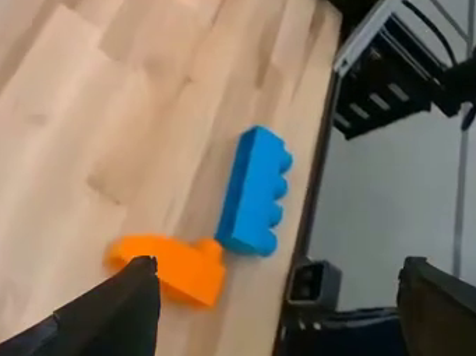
Prompt: Sorting the blue block @ (261, 164) and the orange block @ (190, 263) by pixel row counted from the top, smallest first, which ends up first in the list: the orange block @ (190, 263) or the blue block @ (261, 164)?
1. the orange block
2. the blue block
Response: 2. the blue block

Prompt: In pixel coordinates where y counts downward from the top row, which of the blue block @ (261, 164) or the orange block @ (190, 263) has the smaller y value?
1. the orange block
2. the blue block
Response: 2. the blue block

